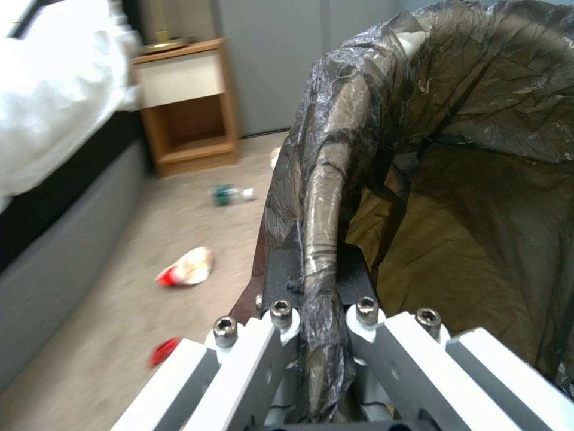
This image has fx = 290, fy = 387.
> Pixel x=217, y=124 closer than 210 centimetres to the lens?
Yes.
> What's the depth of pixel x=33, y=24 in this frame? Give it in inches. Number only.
33.8
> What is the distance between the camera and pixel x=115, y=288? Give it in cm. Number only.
85.3
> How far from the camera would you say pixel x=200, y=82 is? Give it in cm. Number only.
123.6
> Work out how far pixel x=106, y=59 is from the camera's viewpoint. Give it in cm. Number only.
95.8
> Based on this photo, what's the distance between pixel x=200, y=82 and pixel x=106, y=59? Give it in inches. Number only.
14.3
